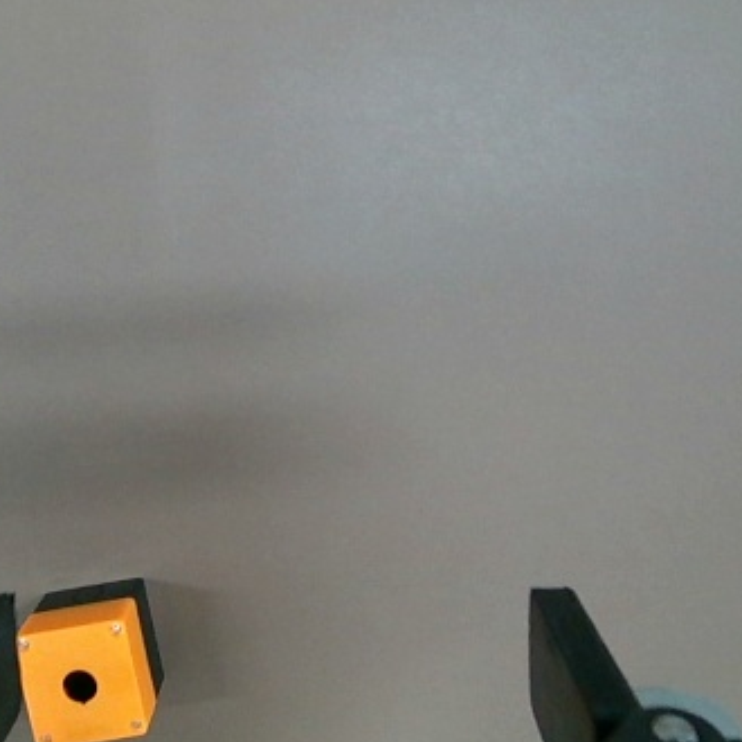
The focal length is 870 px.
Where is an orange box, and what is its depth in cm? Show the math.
Pixel: (88, 655)
Edge pixels: (76, 590), (102, 741)
Size in the image = √((102 − 76)² + (741 − 590)²) = 153 px
Actual size ≈ 9.7 cm
Depth = focal length × actual size / size in the image = 870 × 9.7 / 153 = 55.2 cm
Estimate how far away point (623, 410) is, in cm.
59.5
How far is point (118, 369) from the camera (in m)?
0.590
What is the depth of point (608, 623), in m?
0.611
